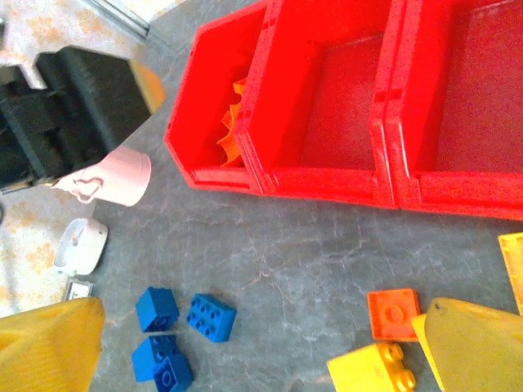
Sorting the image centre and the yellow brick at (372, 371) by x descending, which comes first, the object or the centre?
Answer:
The object.
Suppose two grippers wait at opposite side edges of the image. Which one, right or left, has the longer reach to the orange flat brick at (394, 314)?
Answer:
Left.
